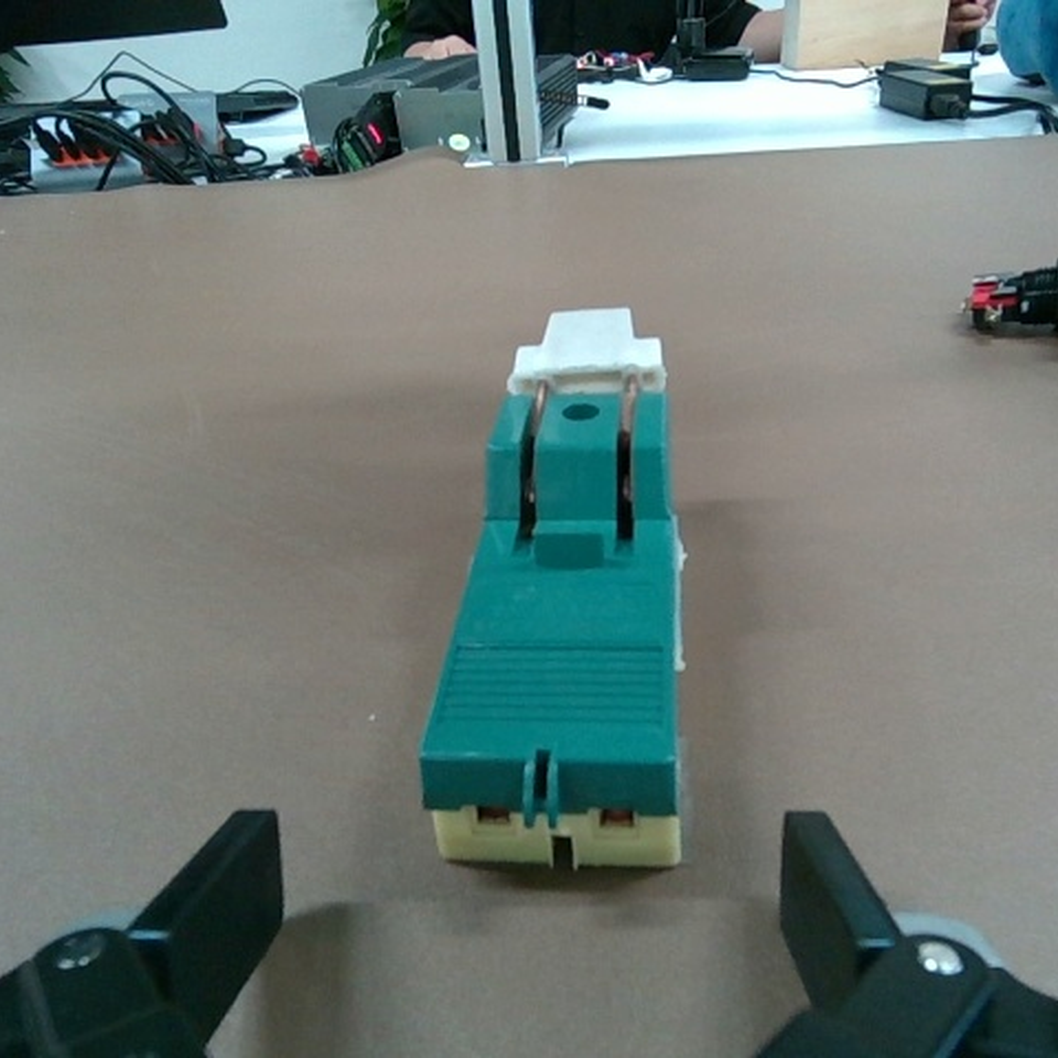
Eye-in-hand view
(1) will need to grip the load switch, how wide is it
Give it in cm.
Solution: The span of the load switch from edge to edge is 4.3 cm.
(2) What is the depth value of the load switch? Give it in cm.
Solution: The load switch appears at a camera distance of 15.9 cm.
